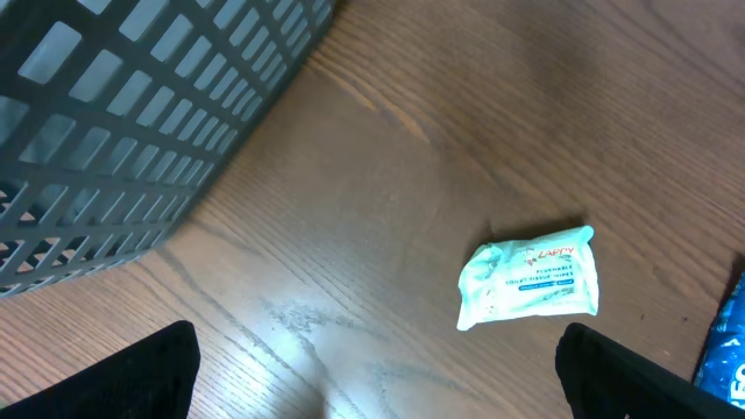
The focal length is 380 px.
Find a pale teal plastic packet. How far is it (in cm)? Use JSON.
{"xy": [526, 277], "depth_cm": 33.7}
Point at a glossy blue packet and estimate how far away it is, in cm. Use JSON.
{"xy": [719, 376], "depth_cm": 34.2}
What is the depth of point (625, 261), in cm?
35.7
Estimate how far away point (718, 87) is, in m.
0.361
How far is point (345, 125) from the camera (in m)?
0.377
